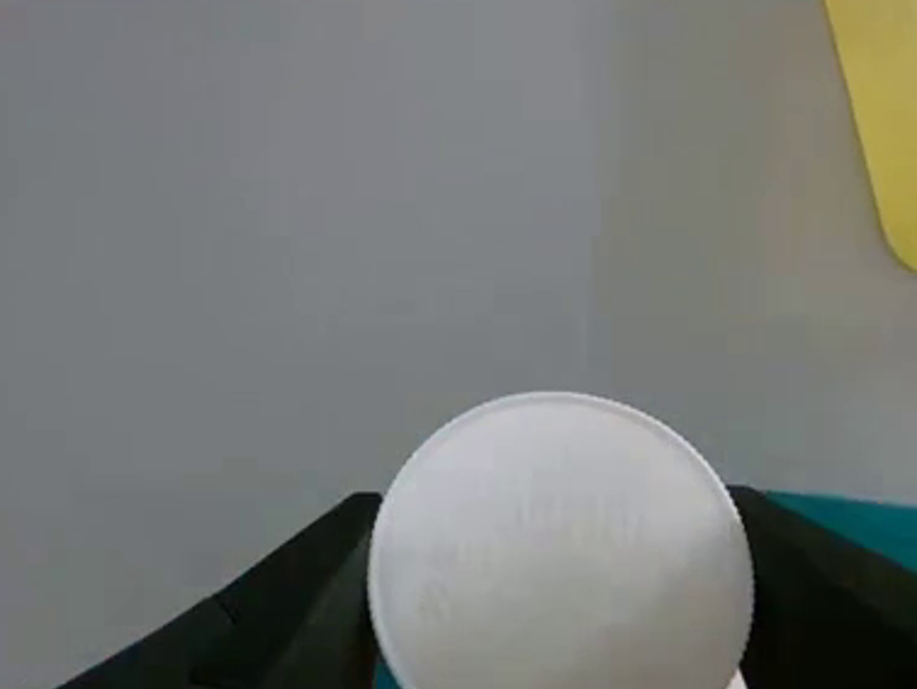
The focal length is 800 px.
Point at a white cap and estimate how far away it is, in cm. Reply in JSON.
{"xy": [563, 583], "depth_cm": 9.2}
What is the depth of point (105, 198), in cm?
26.2
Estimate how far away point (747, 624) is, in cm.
9.0
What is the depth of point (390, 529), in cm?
9.4
